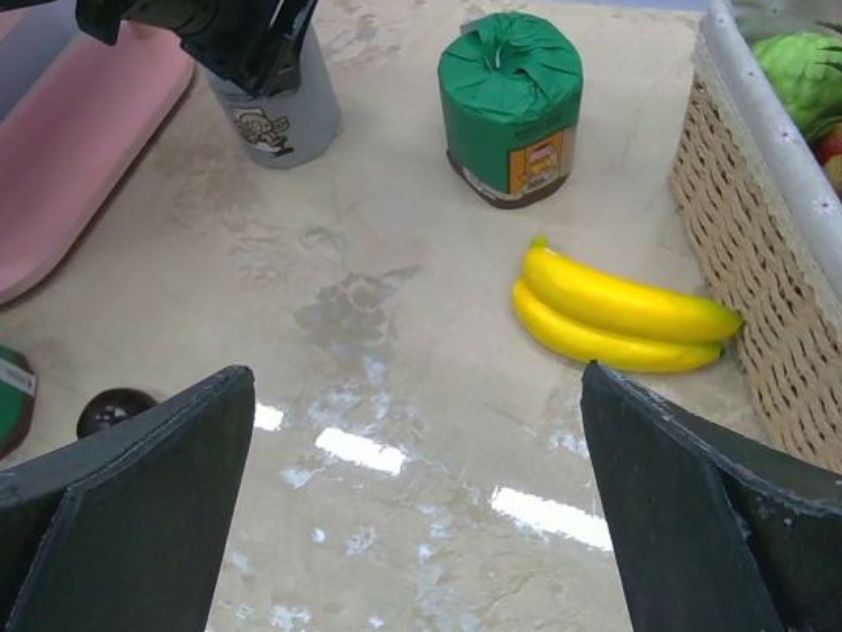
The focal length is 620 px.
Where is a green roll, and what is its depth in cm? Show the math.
Location: (510, 74)
Endpoints: (503, 12), (526, 203)
Span in the image = √((526 - 503)² + (203 - 12)²) = 192 px
Actual span ≈ 15.4 cm
Distance from the camera = focal length · actual span / span in the image = 620 · 15.4 / 192 = 49.7 cm
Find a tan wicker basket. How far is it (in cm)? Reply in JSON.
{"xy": [827, 404], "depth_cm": 33.1}
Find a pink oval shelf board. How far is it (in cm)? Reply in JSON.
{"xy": [7, 222], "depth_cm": 60.7}
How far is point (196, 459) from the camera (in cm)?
11.2
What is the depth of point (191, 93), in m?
0.698
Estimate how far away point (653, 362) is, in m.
0.429
